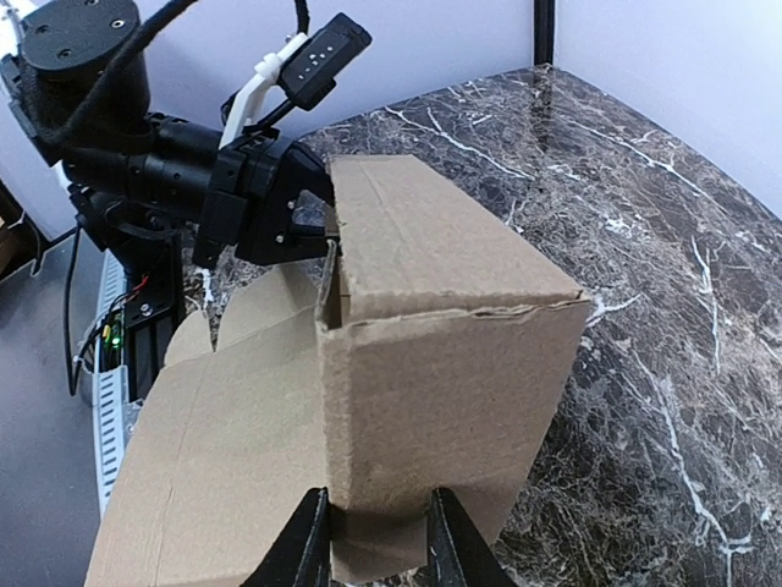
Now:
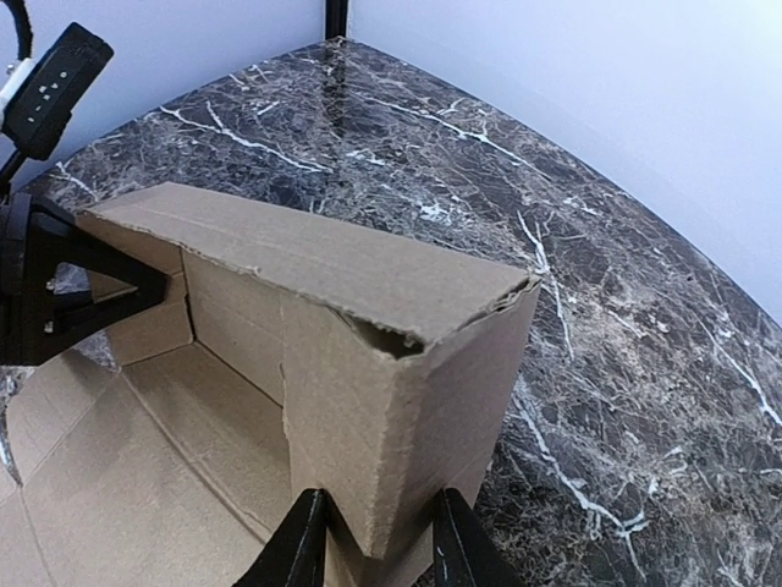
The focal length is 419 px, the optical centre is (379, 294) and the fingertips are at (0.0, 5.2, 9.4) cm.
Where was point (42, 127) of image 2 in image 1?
[309, 84]
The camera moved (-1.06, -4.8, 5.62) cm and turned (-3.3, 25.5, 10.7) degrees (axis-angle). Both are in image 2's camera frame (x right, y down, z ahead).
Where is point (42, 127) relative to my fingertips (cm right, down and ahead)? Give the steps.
Match in image 1: (309, 84)
Lens distortion: too large to triangulate
Estimated depth ≈ 11.0 cm
Right of the camera ≈ -12.3 cm
Down from the camera ≈ -6.1 cm
Offset = (right, down, depth) - fingertips = (-12.3, -6.1, 11.0) - (0.0, 5.2, 9.4) = (-12.3, -11.3, 1.6) cm
If I closed now, would that point be between the fingertips? no
